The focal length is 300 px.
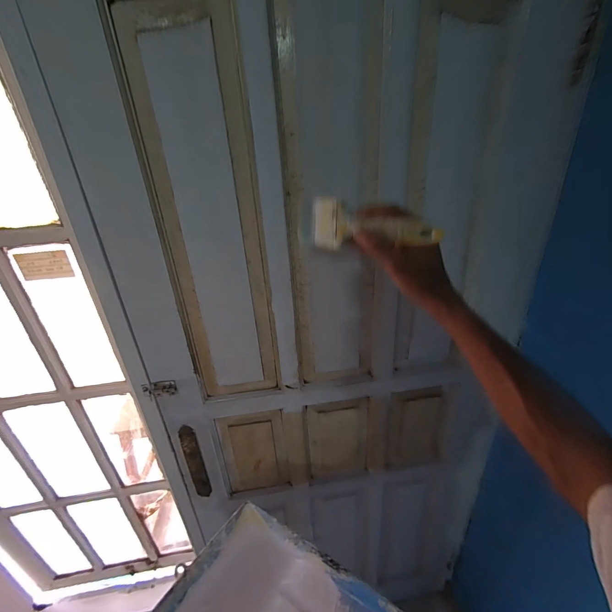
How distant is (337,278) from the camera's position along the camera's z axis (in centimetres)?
60.3

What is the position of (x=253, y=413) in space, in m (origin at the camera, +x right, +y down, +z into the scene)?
(-0.130, 0.264, 0.746)

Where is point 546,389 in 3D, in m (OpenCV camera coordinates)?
(0.260, 0.090, 0.329)

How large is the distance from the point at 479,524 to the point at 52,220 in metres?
1.559

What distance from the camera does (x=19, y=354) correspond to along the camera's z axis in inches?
32.07

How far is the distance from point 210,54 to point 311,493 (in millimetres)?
1034

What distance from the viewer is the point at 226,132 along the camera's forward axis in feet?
1.615

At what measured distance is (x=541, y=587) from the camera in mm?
913

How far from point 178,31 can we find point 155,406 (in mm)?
676

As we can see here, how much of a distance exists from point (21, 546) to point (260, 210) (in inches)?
53.82

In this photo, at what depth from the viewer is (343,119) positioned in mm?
515

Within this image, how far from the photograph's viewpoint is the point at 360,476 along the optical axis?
35.14 inches

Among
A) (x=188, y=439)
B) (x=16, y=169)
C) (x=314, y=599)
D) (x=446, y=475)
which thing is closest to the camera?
(x=314, y=599)

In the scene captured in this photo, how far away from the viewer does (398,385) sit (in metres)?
0.774

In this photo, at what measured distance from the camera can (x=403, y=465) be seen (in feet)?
2.939

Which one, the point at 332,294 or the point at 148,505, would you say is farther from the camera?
the point at 148,505

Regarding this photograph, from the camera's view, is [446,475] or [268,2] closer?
[268,2]

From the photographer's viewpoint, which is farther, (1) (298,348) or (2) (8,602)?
(2) (8,602)

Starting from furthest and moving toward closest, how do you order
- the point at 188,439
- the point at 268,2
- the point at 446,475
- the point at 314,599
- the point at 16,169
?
the point at 446,475
the point at 188,439
the point at 16,169
the point at 314,599
the point at 268,2

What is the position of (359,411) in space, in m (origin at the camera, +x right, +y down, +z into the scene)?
(0.139, 0.271, 0.785)

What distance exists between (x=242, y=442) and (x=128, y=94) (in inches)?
29.44

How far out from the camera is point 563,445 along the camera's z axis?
0.298 meters

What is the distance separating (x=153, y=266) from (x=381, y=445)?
2.395 feet
